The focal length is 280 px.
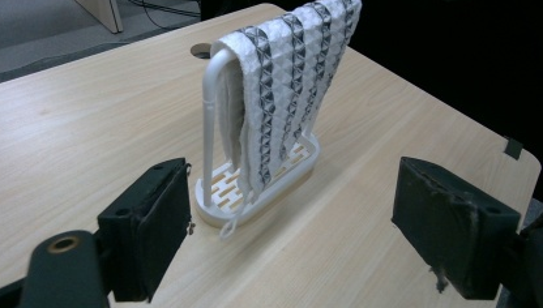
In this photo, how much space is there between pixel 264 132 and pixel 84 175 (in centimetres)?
22.6

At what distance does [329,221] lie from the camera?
1.037 ft

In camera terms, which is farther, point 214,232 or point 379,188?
point 379,188

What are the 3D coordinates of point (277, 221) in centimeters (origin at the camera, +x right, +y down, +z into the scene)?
(0.6, 7.2, 30.6)

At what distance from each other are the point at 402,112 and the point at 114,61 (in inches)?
18.18

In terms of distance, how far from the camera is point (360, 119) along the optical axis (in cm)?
43.4

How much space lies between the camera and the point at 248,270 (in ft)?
0.88

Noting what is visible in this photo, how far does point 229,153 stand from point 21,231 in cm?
21.4

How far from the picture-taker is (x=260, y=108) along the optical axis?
0.581 ft

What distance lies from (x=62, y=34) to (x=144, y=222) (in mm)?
1881

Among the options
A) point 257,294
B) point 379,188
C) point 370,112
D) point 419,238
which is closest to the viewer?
point 419,238

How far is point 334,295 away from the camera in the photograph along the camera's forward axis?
266 millimetres

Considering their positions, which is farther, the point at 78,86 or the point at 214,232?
the point at 78,86

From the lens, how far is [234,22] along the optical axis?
56.0 cm

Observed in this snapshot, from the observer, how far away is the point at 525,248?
60 mm

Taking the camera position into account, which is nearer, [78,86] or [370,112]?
[78,86]

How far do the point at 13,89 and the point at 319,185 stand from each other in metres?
0.41

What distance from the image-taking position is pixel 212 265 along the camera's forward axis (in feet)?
0.87

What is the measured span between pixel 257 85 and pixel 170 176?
0.10m

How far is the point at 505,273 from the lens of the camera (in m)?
0.06

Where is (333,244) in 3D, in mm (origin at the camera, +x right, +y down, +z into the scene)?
(65, 96, 299)

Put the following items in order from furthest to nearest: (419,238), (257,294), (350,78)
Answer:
(350,78) → (257,294) → (419,238)

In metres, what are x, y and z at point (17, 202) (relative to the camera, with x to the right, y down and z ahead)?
(-0.246, 0.048, 0.272)
